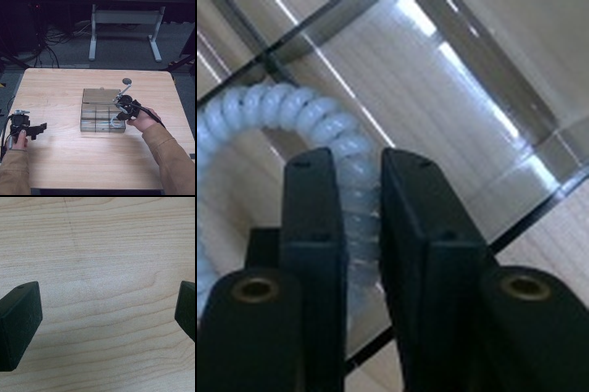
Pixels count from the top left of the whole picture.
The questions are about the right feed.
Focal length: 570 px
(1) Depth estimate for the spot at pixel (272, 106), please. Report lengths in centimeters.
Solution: 10.6 cm
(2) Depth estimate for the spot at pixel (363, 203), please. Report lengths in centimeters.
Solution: 10.8 cm
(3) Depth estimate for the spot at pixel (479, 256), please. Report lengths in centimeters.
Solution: 7.8 cm
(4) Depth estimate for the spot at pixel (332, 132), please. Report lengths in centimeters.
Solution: 10.7 cm
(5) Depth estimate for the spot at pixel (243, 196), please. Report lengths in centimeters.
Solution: 14.8 cm
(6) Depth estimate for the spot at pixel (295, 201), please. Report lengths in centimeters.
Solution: 8.5 cm
